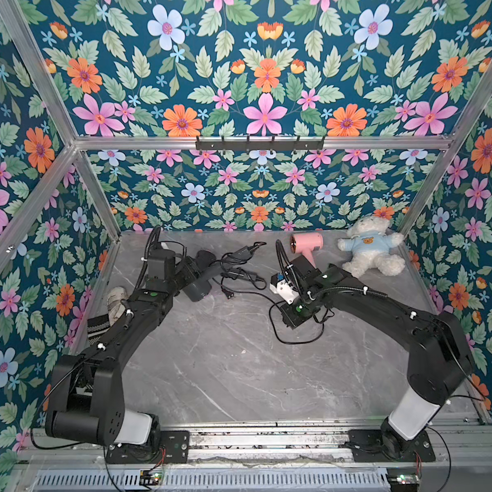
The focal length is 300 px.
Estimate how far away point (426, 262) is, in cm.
112.0
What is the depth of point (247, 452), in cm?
74.4
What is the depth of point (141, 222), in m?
1.225
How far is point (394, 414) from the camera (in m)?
0.636
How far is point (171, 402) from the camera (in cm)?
82.4
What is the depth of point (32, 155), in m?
0.802
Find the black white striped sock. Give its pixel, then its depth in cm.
(95, 324), 96.2 cm
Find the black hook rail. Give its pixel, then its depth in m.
(223, 145), 0.934 m
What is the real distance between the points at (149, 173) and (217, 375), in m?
0.713
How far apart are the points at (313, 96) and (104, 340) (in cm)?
81.9
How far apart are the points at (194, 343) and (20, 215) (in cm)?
57.3
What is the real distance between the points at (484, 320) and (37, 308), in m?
1.262
